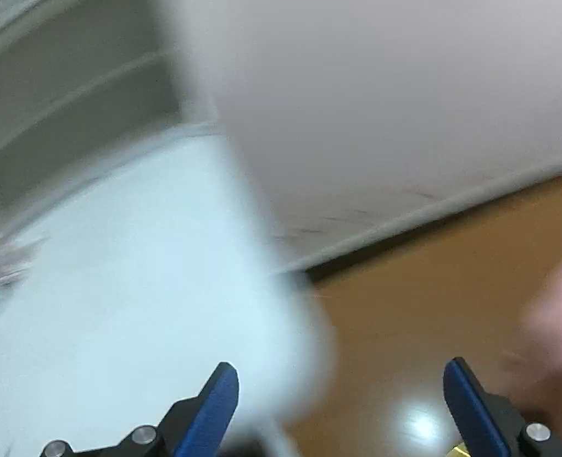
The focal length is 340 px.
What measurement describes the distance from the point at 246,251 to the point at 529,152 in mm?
1278

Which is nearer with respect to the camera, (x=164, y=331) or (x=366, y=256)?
(x=164, y=331)

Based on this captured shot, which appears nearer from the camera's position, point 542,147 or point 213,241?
point 213,241

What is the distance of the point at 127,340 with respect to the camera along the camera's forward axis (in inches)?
8.00

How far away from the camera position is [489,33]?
2.284 feet

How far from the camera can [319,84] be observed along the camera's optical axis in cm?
69.9

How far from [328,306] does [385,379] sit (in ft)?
0.95

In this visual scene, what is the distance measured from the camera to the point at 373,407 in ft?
2.31

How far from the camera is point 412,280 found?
0.97 m

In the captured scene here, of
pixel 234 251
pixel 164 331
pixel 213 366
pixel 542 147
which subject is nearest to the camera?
pixel 213 366

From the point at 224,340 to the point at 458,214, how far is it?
3.651 feet

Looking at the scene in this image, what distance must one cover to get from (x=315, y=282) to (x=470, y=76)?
0.78 m

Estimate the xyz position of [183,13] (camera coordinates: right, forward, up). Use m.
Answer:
(-0.199, 0.520, 0.404)

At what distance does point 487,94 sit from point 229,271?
97.8 centimetres

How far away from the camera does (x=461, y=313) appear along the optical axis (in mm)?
840

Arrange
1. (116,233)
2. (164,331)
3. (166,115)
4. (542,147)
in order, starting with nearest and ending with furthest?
(164,331) < (116,233) < (166,115) < (542,147)

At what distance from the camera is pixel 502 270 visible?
91.8 centimetres

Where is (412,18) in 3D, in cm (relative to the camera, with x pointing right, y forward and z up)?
(27.6, 64.4, 51.2)

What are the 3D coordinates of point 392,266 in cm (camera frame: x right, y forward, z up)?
(35.6, 103.5, -12.0)

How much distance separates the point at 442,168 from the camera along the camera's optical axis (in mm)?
946

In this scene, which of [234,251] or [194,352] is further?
[234,251]

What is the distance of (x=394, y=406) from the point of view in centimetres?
69.1

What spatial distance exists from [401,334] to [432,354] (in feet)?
0.34
